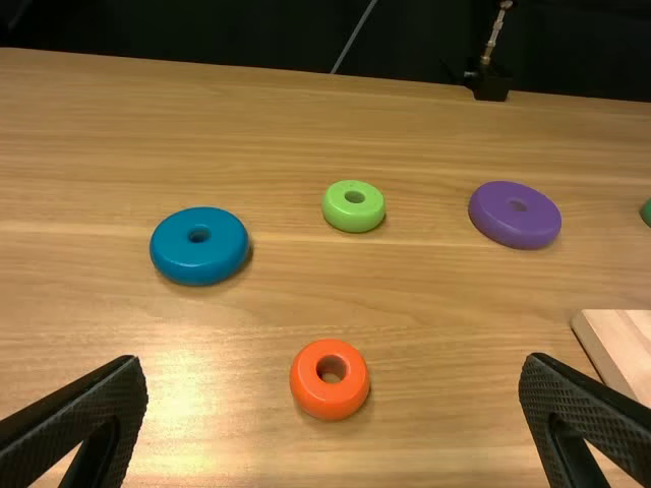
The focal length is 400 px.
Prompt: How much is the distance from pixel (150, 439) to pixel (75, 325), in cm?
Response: around 8.9 cm

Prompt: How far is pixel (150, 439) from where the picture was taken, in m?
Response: around 0.193 m

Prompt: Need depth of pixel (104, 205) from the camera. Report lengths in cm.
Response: around 31.5 cm

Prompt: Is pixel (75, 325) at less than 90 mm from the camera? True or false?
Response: false

